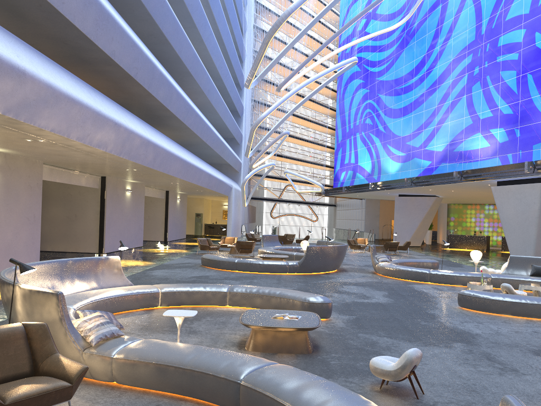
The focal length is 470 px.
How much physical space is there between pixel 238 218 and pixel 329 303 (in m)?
33.1

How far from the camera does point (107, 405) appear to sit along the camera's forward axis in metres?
4.52

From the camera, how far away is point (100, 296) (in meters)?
8.18

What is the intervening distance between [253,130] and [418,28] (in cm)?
1404

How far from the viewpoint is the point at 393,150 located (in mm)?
34986

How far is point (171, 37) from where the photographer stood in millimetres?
18180

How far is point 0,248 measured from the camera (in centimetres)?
1327

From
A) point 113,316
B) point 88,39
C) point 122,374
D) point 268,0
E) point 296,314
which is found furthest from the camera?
point 268,0

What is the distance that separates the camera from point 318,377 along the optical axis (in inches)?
170

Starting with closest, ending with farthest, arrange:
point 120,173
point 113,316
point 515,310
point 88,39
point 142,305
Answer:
point 113,316 < point 142,305 < point 515,310 < point 88,39 < point 120,173

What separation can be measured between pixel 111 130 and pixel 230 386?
9.40 meters

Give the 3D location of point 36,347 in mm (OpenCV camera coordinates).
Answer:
(-2240, 1223, 4476)

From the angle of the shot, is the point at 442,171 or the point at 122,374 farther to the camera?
the point at 442,171

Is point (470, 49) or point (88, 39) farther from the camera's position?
point (470, 49)

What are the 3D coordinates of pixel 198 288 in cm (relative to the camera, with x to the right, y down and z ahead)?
(-146, 141, 947)

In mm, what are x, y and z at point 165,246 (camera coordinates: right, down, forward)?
(-6136, 1575, 27258)

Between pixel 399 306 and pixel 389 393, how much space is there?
5.55 m

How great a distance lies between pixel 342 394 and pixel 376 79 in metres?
37.3

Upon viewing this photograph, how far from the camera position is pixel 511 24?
939 inches

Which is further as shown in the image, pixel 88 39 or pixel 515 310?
pixel 88 39

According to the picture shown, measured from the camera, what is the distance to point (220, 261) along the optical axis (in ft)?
52.5

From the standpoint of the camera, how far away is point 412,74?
32724 millimetres

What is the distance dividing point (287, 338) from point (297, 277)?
27.6 ft
